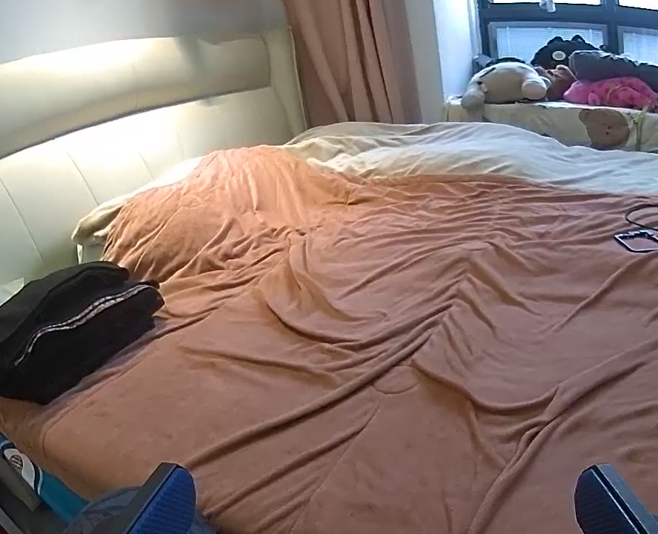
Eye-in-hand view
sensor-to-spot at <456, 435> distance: 31.9 cm.
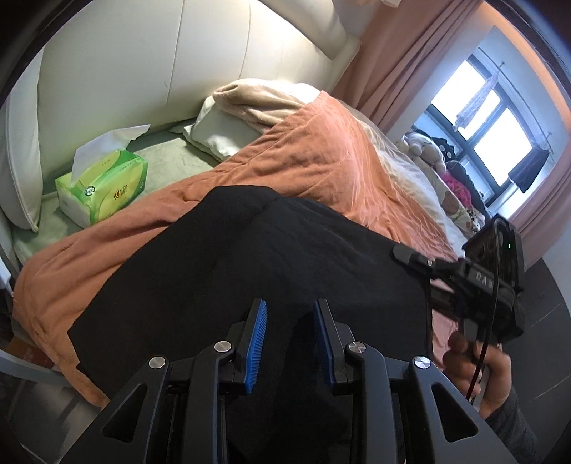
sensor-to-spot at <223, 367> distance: 6.9 cm.
